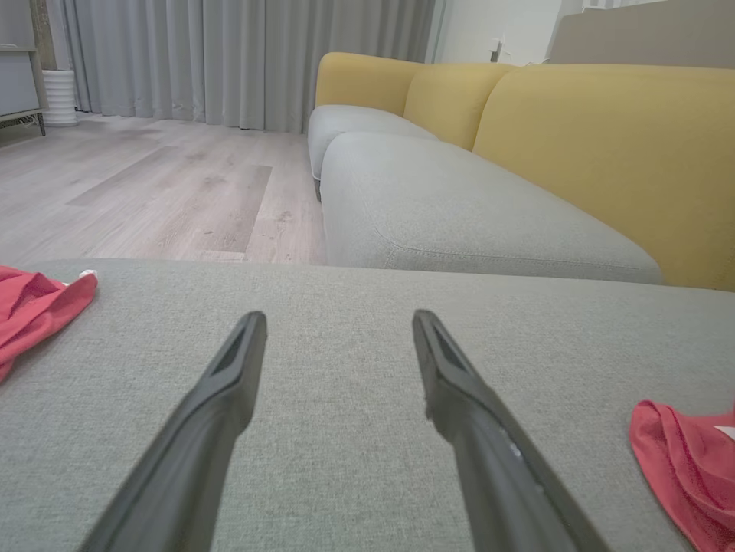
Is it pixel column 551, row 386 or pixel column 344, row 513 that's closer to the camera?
Pixel column 344, row 513

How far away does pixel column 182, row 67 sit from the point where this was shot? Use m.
Approximately 3.08 m

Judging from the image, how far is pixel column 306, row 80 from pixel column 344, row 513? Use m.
Approximately 3.66 m

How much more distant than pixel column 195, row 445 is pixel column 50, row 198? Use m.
Approximately 1.30 m

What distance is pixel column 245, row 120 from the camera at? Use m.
Approximately 3.33 m

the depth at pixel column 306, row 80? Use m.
Approximately 3.30 m

